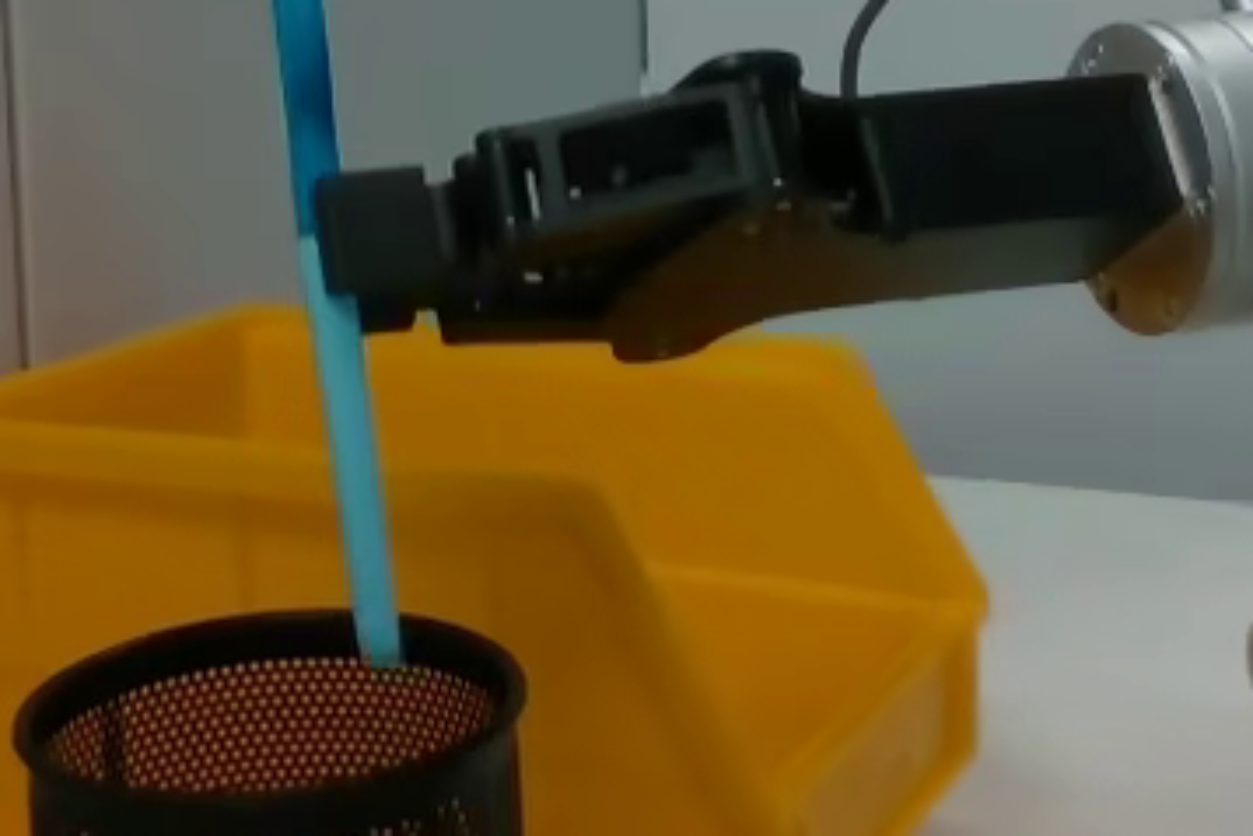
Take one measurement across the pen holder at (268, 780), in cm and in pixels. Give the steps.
True size: about 7.4 cm
Endpoints: (29, 780), (516, 780)
Size in the image = 516 - 29 = 487 px
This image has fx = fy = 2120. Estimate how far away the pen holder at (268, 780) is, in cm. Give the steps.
Distance = focal length * true size / size in the image = 2120 * 7.4 / 487 = 32.2 cm
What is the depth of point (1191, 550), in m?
0.751
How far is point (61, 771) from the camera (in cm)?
32.1
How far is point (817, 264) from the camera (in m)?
0.352
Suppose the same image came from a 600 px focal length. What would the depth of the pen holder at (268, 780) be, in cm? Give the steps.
Distance = focal length * true size / size in the image = 600 * 7.4 / 487 = 9.1 cm
